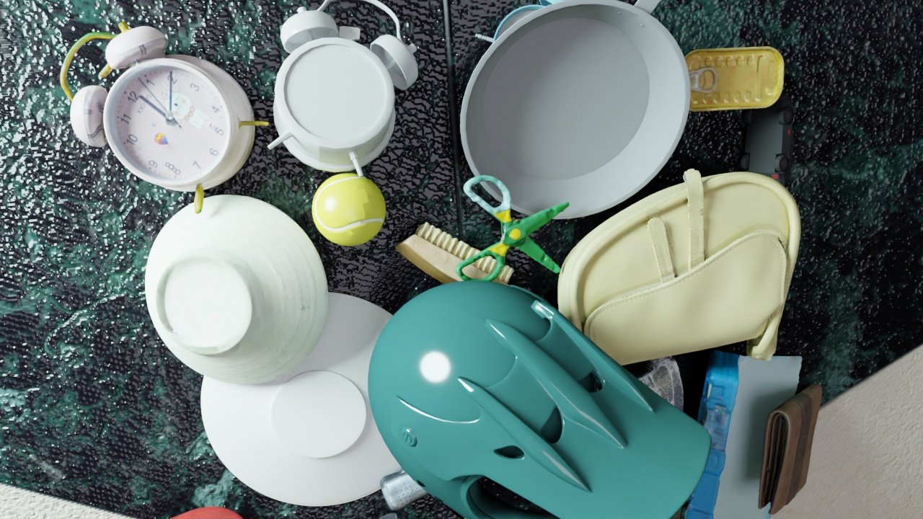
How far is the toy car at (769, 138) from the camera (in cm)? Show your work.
Endpoints: (784, 93), (776, 180)
True span ≈ 8.6 cm
Span in the image = √((784 − 776)² + (180 − 93)²) = 87 px
Focal length ≈ 660 px
Depth = focal length × true span / span in the image = 660 × 8.6 / 87 = 65.2 cm
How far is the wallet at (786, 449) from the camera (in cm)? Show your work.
Endpoints: (796, 394), (774, 513)
True span ≈ 13.1 cm
Span in the image = √((796 − 774)² + (513 − 394)²) = 121 px
Depth = focal length × true span / span in the image = 660 × 13.1 / 121 = 71.5 cm
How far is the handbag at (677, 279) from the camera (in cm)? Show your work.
Endpoints: (561, 266), (795, 266)
True span ≈ 21.9 cm
Span in the image = 795 − 561 = 234 px
Depth = focal length × true span / span in the image = 660 × 21.9 / 234 = 61.8 cm
